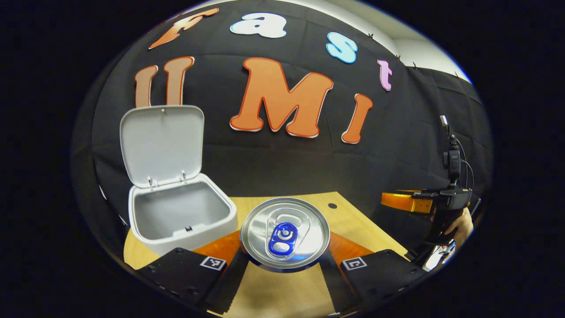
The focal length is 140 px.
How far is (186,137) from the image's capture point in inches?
10.51

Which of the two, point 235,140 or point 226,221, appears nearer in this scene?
point 226,221

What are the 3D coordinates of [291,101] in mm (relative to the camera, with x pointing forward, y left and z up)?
(488, -34, 260)

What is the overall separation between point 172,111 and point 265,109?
33.0 cm

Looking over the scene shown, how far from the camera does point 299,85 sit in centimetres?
46.4

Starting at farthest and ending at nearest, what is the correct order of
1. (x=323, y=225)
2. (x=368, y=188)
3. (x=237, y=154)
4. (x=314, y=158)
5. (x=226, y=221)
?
(x=368, y=188), (x=314, y=158), (x=237, y=154), (x=226, y=221), (x=323, y=225)

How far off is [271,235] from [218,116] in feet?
1.551

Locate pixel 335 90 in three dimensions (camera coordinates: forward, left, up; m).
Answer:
(0.516, -0.233, 0.357)

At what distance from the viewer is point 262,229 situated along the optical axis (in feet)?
0.331

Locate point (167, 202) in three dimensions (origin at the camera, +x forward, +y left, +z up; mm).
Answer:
(262, 301, -119)

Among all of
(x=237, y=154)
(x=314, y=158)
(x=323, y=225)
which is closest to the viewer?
(x=323, y=225)

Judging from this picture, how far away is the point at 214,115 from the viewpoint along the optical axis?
0.429m

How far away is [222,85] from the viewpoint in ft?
1.259

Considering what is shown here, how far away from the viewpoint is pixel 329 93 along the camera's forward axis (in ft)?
1.685

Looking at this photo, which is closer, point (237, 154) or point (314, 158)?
point (237, 154)

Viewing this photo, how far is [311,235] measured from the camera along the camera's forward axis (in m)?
0.099

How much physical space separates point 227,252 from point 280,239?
4.3cm

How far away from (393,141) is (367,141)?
1.097 ft

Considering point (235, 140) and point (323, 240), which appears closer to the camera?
point (323, 240)

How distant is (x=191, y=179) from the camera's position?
12.33 inches

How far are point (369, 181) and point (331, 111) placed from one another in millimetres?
683

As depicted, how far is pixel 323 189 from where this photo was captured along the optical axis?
0.773 meters

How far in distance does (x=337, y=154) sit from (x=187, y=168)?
0.657 metres
